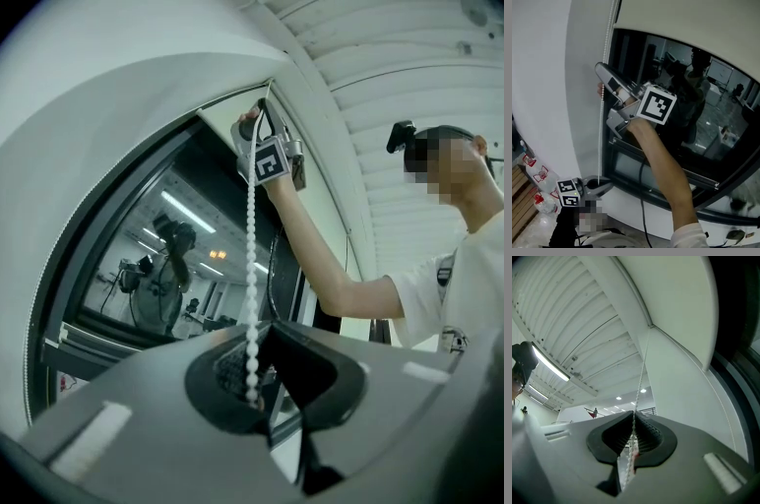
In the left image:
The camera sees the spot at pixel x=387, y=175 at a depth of 102.0 cm.
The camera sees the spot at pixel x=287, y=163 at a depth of 18.1 cm.
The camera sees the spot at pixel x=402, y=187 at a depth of 102.2 cm.
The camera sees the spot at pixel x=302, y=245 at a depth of 25.0 cm.
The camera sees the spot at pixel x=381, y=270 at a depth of 240.4 cm.
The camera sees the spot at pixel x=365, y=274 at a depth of 231.3 cm.
